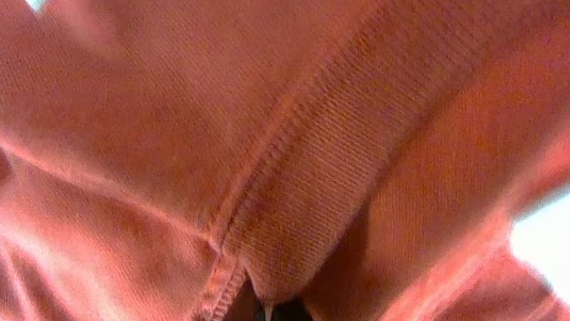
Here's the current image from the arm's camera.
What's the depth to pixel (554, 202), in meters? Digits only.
0.096
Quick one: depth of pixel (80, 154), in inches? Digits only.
4.2
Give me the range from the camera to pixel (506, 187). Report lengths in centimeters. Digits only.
9.6
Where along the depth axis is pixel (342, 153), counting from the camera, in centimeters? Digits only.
9.4
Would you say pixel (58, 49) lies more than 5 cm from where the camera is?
Yes
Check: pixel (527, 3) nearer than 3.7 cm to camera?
No
